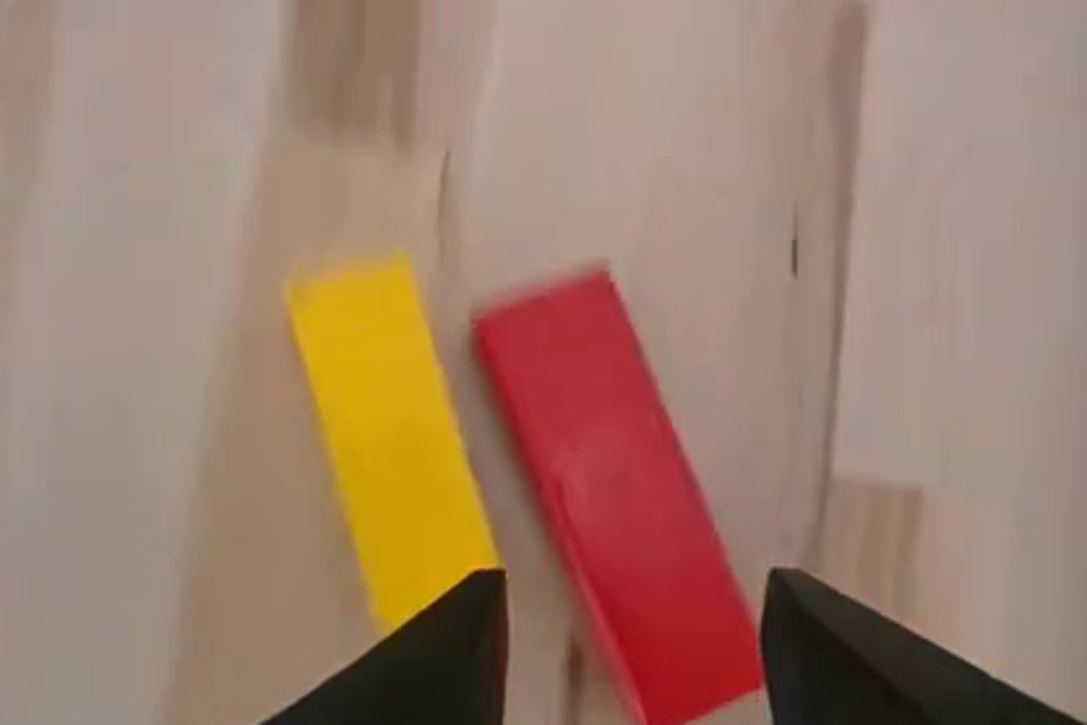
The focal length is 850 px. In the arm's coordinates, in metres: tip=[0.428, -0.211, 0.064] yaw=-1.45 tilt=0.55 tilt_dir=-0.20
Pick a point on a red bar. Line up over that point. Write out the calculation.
Red bar: at (621, 530)
Where the gripper would land: (545, 604)
Gap right in the image ≈ 0.012 m
Gap up in the image ≈ 0.014 m
Image right, in the arm's axes = (cos(yaw), sin(yaw)) = (cos(-1.45), sin(-1.45)) = (0.121, -0.993)
Image up, in the arm's axes = (-sin(yaw), cos(yaw)) = (0.993, 0.121)
Move = gap right * image right + gap up * image up = 0.012 * (0.121, -0.993) + 0.014 * (0.993, 0.121) = (0.015, -0.010) m
Target = tip + move = (0.428, -0.211) + (0.015, -0.010) = (0.443, -0.221) m
Length of the move = sqrt(0.015^2 + (-0.010)^2) = 0.018 m
Already lined up (within 0.02 m)? 0.018 < 0.02, so yes
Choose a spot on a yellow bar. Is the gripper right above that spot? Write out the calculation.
Yellow bar: at (392, 436)
Where the gripper would land: (545, 604)
Gap right in the image ≈ -0.033 m
Gap up in the image ≈ 0.030 m
Image right, in the arm's axes = (cos(yaw), sin(yaw)) = (cos(-1.45), sin(-1.45)) = (0.121, -0.993)
Image up, in the arm's axes = (-sin(yaw), cos(yaw)) = (0.993, 0.121)
Move = gap right * image right + gap up * image up = -0.033 * (0.121, -0.993) + 0.030 * (0.993, 0.121) = (0.026, 0.036) m
Target = tip + move = (0.428, -0.211) + (0.026, 0.036) = (0.454, -0.175) m
Length of the move = sqrt(0.026^2 + 0.036^2) = 0.044 m
Lined up (within 0.02 m)? 0.044 >= 0.02, so no
